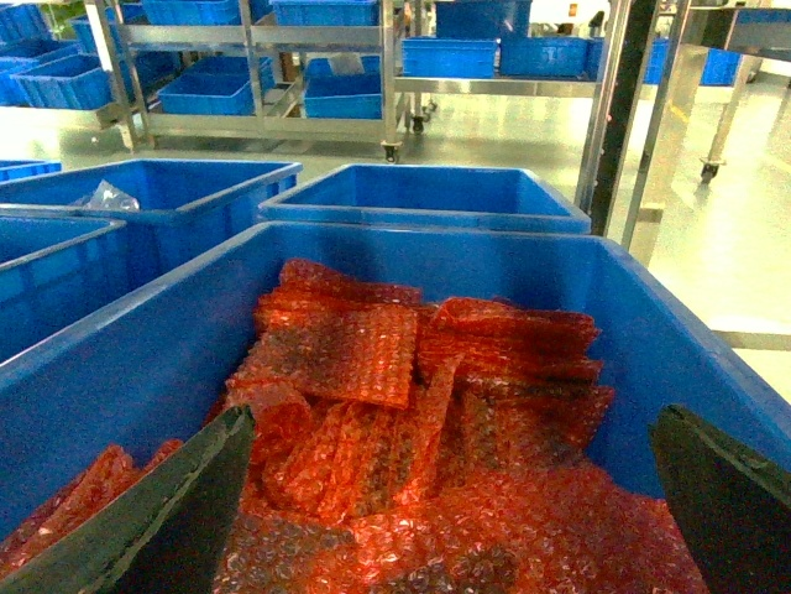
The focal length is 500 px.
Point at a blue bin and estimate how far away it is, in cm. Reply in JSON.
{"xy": [366, 194], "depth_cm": 91.4}
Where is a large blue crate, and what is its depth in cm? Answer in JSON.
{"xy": [182, 229], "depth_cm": 54.9}
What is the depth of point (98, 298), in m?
0.482
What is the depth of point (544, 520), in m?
0.227
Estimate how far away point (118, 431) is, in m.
0.282
